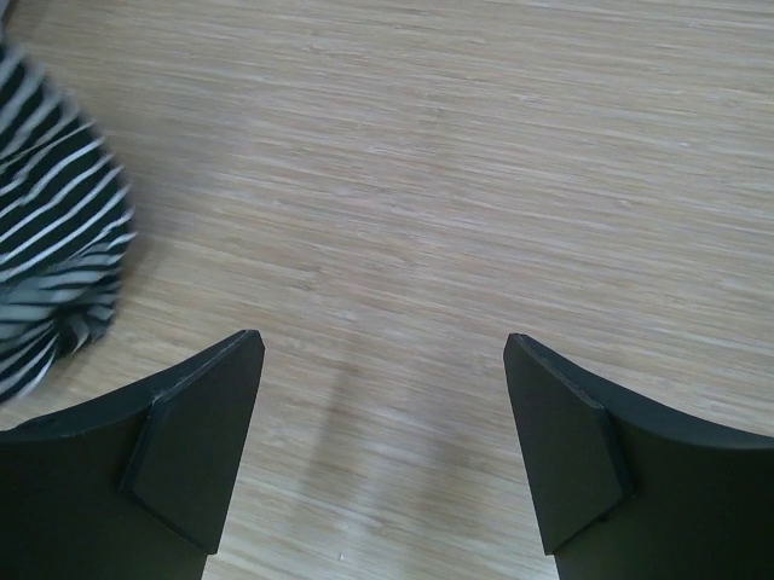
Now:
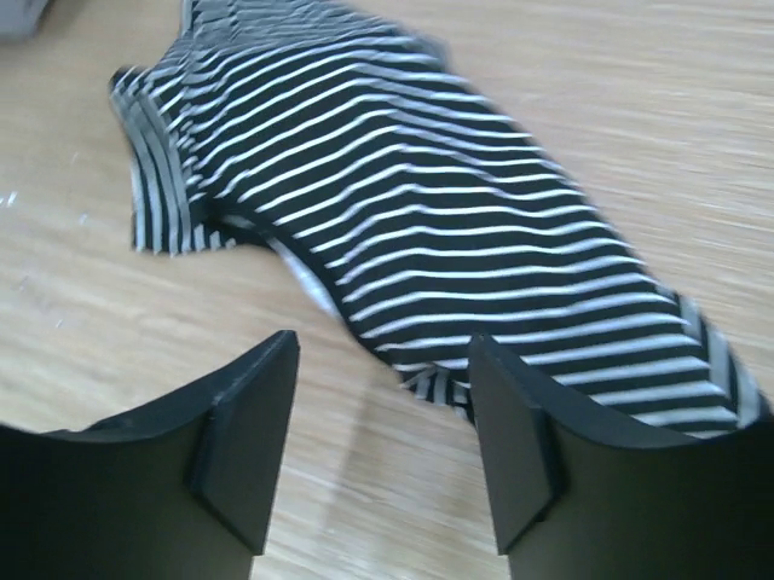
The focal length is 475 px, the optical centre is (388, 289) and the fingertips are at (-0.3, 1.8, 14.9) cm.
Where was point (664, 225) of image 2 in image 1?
[665, 230]
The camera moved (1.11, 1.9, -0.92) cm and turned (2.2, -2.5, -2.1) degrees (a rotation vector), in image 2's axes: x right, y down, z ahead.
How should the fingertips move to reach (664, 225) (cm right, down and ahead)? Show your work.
Same point in image 1: (665, 230)
Lens distortion: small
Corrected for the turn = (665, 230) rotated by (-2.2, 2.5, 2.1) degrees = (694, 258)
Disparity in y = 258 - 225 = 33 px
Pixels from centre = 258 - 289 = -31 px
Depth = (focal length · move down - pixels from centre · move ahead) / disparity = (475 · 1.9 - (-31) · (-0.92)) / 33 = (902.5 - 28.52) / 33 = 873.98 / 33 = 26.5 cm
Right of the camera = (x - centre x) · depth / focal length = (664 - 388) · 26.5 / 475 = 15.4 cm
Down from the camera = (y - centre y) · depth / focal length = (225 - 289) · 26.5 / 475 = -3.6 cm
From the fingertips = (right, down, depth) - fingertips = (15.4, -3.6, 26.5) - (-0.3, 1.8, 14.9) = (15.7, -5.4, 11.6) cm
Would closing now pinch that exact spot? no
